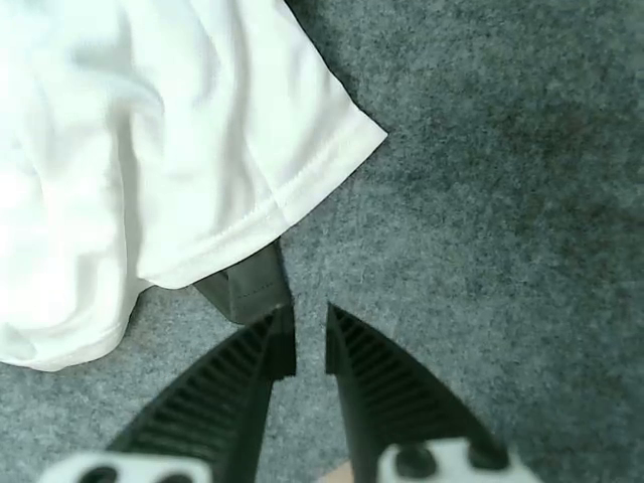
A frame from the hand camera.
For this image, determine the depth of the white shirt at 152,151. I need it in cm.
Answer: Approx. 19.7 centimetres
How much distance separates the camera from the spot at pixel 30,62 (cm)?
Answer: Approx. 16.7 centimetres
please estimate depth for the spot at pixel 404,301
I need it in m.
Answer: Approx. 0.235 metres
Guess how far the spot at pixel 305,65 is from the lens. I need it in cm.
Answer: Approx. 19.8 centimetres
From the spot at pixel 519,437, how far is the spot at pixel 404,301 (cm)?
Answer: Approx. 9.5 centimetres
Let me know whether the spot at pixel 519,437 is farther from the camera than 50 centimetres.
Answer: No
